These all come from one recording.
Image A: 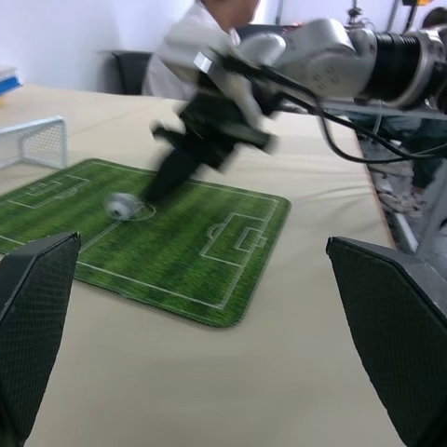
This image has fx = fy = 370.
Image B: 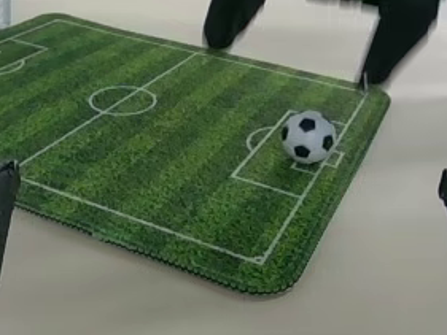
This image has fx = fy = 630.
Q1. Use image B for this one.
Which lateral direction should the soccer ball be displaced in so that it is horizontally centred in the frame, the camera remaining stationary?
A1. left

